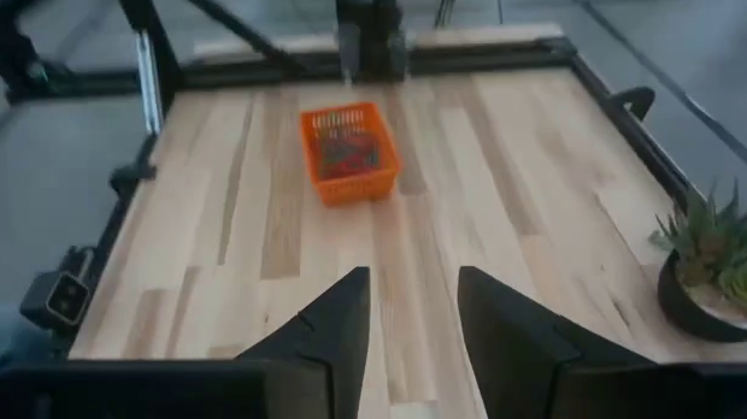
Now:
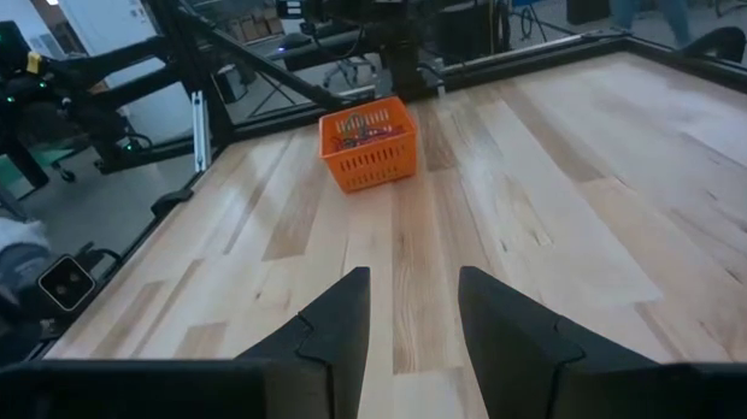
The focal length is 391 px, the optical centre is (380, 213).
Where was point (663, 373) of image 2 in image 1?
on the gripper
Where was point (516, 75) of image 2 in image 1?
[476, 70]
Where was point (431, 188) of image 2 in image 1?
[405, 217]
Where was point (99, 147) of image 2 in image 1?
[4, 73]
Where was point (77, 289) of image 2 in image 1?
[76, 301]
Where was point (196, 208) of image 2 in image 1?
[167, 195]
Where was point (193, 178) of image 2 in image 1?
[147, 144]
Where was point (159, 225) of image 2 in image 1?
[129, 213]
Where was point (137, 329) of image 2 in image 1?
[155, 345]
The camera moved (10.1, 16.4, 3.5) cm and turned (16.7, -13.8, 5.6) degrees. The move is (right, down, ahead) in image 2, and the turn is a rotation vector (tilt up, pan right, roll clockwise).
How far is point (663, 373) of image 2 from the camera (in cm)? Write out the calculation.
Same point in image 1: it moves with the camera, so can't triangulate
Depth ≈ 4.0 cm
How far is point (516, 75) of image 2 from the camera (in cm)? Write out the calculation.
Same point in image 1: (476, 70)
Lens distortion: small
Corrected for the turn = (476, 70) rotated by (-16.7, 13.8, -5.6) degrees = (564, 170)
Shift in y = 170 − 75 = 95 px
Pixels from centre = 170 − 213 = -43 px
Depth = (focal length × move down − pixels from centre × move ahead) / shift = (391 × 16.4 − (-43) × 3.5) / 95 = (6412.4 − (-150.5)) / 95 = 6562.9 / 95 = 69.1 cm
